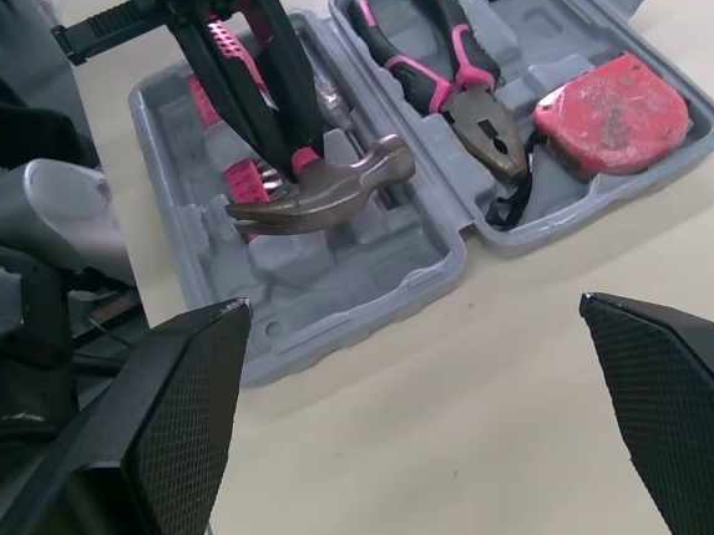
In this image, which is closer: point (178, 510) or the red tape measure located at (612, 115)?
Answer: Point (178, 510)
Checking: how far is the case located at (345, 281) from the red tape measure located at (612, 115)? Round it.
Answer: ~14 cm
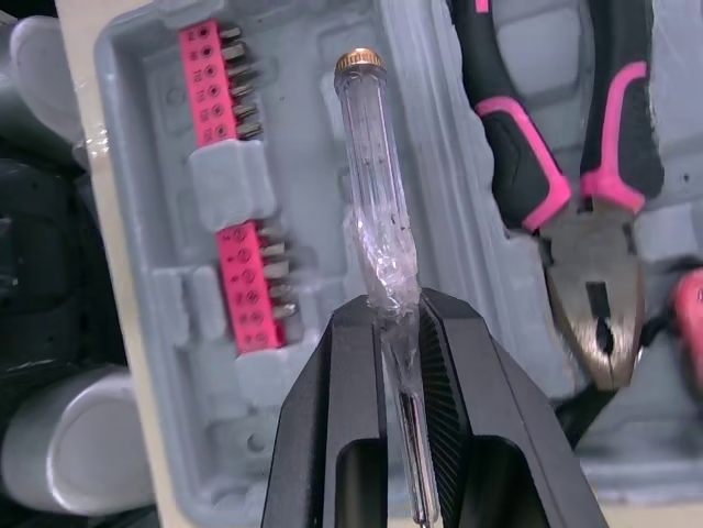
In this image, which is closer: point (544, 370) or point (173, 244)?
Answer: Point (544, 370)
Checking: how far is point (678, 85) from point (479, 69)? Round it.
Answer: ~6 cm
